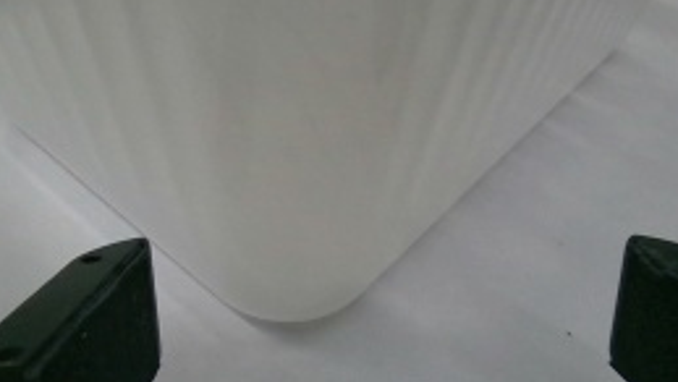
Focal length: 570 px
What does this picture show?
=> It shows a close-up of a large off-white object with a rounded corner on a white surface, with two dark gripper fingers at the edges.
Let me know the depth of the tub at [304, 108]. (Unit: centimeters)
=> 8.3
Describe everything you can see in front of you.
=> A large, pale object with a rounded corner and faint ribbed lines fills the upper part of the view, resting on a white surface. The dark tips of my gripper show at the lower left and lower right. Nothing else stands out apart from a tiny dark speck on the surface.
Need to know the nearer one: the point at [312, 69] or the point at [90, 132].
=> point at [312, 69]
Please report the distance between the lens and the point at [574, 325]. (Unit: centimeters)
=> 14.7
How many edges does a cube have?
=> Twelve edges.
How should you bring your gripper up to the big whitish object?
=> Slowly, without bumping it.
